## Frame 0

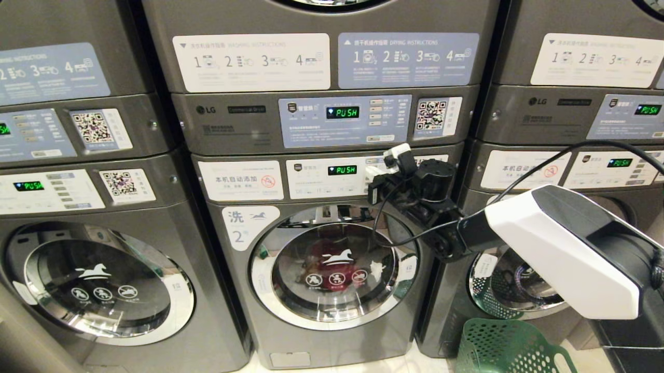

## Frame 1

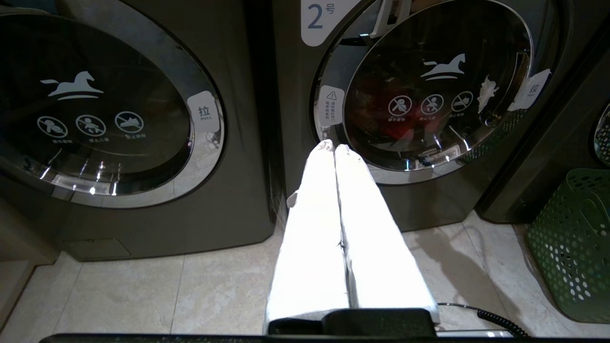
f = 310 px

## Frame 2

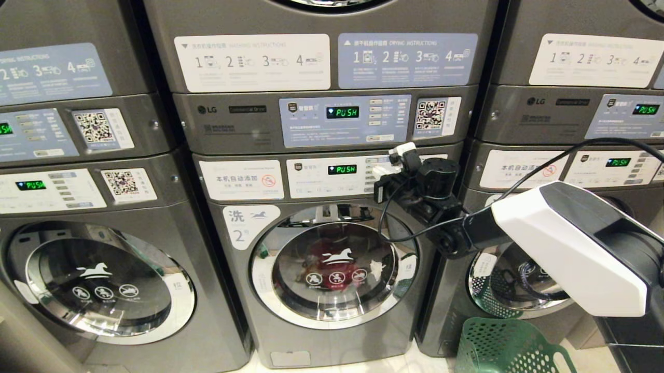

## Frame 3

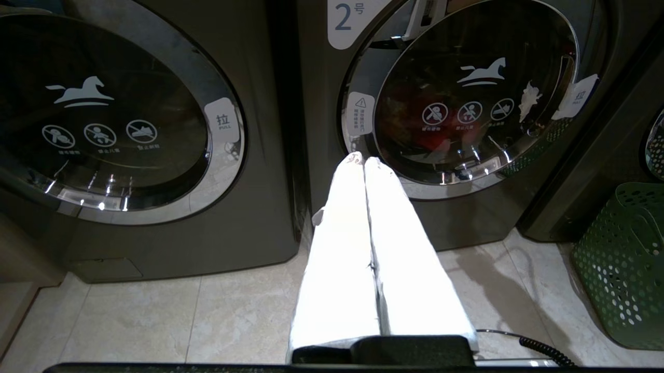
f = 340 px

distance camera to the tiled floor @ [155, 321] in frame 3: 0.985 m
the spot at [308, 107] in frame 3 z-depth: 0.689 m
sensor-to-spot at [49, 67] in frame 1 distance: 0.553 m
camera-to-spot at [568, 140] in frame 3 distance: 0.825 m
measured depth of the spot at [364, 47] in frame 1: 0.593 m
